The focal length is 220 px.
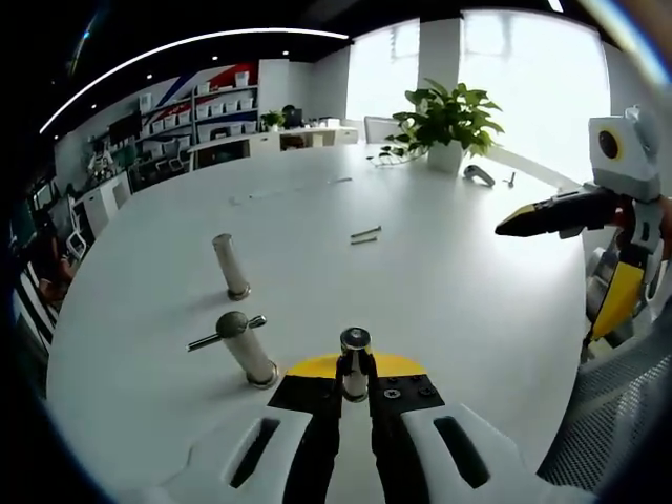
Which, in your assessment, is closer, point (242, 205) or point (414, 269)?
point (414, 269)

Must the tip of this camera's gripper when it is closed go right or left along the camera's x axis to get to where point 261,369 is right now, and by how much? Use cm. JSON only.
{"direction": "left", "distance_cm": 6.2}

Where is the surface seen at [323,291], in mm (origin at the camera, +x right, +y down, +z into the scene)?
(-27, 34, 220)

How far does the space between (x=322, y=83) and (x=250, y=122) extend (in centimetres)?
185.5

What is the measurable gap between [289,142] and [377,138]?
2.620 metres

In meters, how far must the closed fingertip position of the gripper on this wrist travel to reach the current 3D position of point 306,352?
0.063

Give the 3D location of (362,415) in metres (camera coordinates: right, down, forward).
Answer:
(0.008, 0.107, 0.122)

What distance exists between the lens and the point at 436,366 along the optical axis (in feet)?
0.502

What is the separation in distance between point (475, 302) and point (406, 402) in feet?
0.608

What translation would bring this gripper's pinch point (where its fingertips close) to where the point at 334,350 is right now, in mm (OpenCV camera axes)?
(-17, 16, 51)

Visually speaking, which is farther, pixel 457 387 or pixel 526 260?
pixel 526 260

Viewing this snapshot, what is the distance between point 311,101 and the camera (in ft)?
14.633

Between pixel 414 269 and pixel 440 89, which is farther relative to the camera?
pixel 440 89

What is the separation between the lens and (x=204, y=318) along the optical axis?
17.5cm

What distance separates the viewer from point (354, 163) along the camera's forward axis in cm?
71.5

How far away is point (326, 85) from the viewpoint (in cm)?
383.8

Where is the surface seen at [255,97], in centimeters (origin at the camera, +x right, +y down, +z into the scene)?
(-215.2, -359.4, 370.3)

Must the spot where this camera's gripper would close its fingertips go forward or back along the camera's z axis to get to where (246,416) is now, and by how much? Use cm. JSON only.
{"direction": "back", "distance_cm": 6.2}

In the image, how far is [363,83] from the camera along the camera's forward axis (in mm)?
3060

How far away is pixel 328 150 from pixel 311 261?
33.29 inches

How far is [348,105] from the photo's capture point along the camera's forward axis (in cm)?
357.6

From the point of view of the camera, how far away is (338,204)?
1.316 ft

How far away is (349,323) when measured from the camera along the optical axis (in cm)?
18.8

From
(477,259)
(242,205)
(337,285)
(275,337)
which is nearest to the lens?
(275,337)

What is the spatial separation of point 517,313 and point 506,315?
0.019 meters

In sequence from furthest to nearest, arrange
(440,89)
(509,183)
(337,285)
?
(509,183)
(440,89)
(337,285)

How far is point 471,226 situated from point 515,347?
25.8 cm
